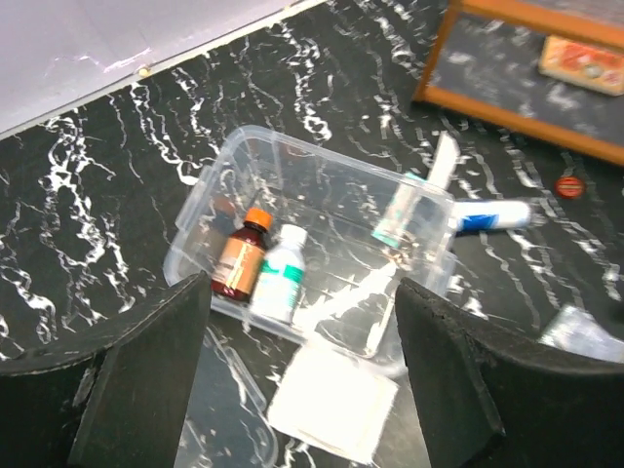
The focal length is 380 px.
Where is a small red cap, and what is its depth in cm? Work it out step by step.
Pixel: (570, 187)
Endpoints: (556, 187), (584, 187)
Span in the image = 584 − 556 = 28 px
Real span ≈ 3.3 cm
Distance = focal length × real span ÷ span in the image = 380 × 3.3 ÷ 28 = 44.8 cm
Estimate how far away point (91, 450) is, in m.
0.072
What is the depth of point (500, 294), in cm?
42.0
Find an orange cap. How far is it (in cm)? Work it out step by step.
Pixel: (256, 214)
Endpoints: (246, 212), (271, 222)
Span in the image = √((271 − 246)² + (222 − 212)²) = 27 px
Real span ≈ 2.9 cm
Distance = focal length × real span ÷ span in the image = 380 × 2.9 ÷ 27 = 40.8 cm
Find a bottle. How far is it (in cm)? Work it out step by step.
Pixel: (235, 275)
Endpoints: (225, 247), (261, 259)
Span in the image = √((261 − 225)² + (259 − 247)²) = 38 px
Real span ≈ 3.9 cm
Distance = focal length × real span ÷ span in the image = 380 × 3.9 ÷ 38 = 39.0 cm
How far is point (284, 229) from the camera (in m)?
0.413
